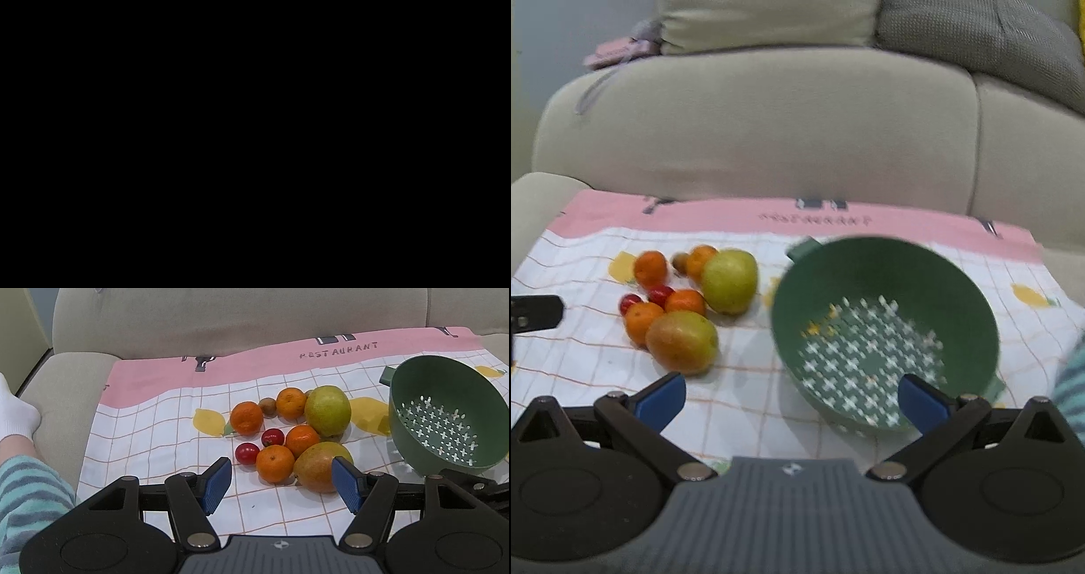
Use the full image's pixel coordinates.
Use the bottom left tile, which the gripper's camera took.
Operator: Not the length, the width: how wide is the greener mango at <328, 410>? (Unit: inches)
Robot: 3
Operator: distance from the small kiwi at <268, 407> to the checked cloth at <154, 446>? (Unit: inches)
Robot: 7
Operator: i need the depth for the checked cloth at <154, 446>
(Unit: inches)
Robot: 15
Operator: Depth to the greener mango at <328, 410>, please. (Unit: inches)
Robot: 14
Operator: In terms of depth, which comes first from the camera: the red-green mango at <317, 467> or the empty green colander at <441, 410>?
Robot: red-green mango
